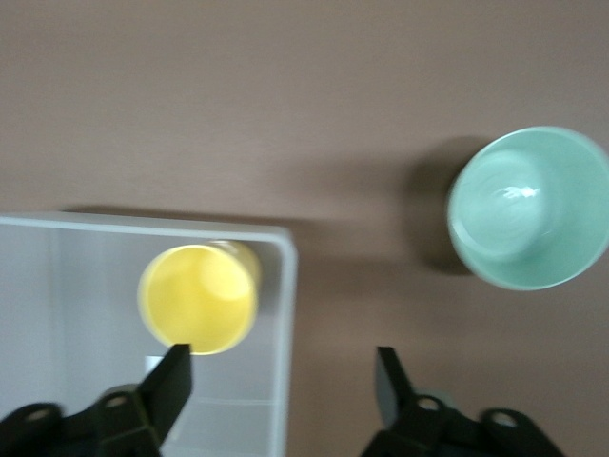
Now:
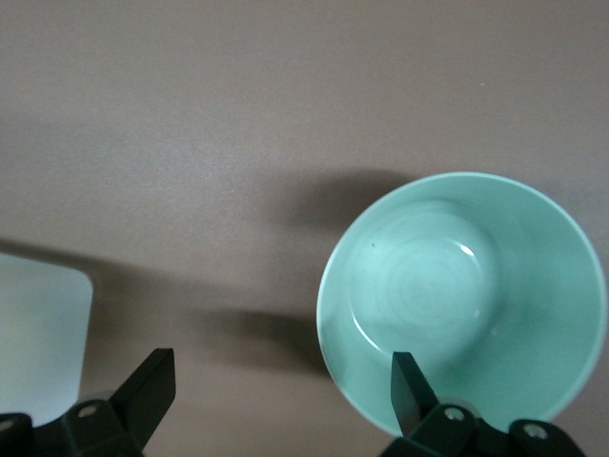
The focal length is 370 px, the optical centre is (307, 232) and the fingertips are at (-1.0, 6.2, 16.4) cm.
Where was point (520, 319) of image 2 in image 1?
[565, 223]
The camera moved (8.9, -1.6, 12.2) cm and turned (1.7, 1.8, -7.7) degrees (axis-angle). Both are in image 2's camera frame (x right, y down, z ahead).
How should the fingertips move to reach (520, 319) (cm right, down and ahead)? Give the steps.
In image 1: (565, 223)
Lens distortion: small
With the camera's turn undone = (565, 223) rotated by (-1.7, -1.8, 7.7) degrees = (547, 267)
Shift in y = 267 − 319 = -52 px
Pixels from centre = 267 − 232 = 35 px
Depth = (focal length × move down − pixels from centre × move ahead) / shift = (370 × (-1.6) − 35 × 12.2) / (-52) = (-592 − 427) / (-52) = -1019 / (-52) = 19.6 cm
Right of the camera = (x − centre x) × depth / focal length = (520 − 307) × 19.6 / 370 = 11.3 cm
Down from the camera = (y − centre y) × depth / focal length = (319 − 232) × 19.6 / 370 = 4.6 cm
Offset = (right, down, depth) − fingertips = (11.3, 4.6, 19.6) − (-1.0, 6.2, 16.4) = (12.3, -1.6, 3.2) cm
Between the fingers? no
